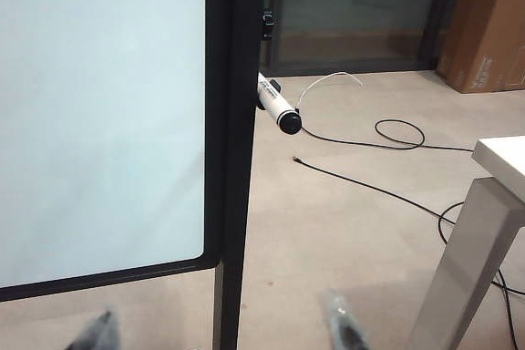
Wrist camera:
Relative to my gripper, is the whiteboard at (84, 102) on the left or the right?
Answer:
left
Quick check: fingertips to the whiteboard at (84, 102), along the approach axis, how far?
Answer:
19.5 cm
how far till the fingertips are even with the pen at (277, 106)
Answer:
18.9 cm
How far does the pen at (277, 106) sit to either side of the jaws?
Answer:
right: 1.5 cm
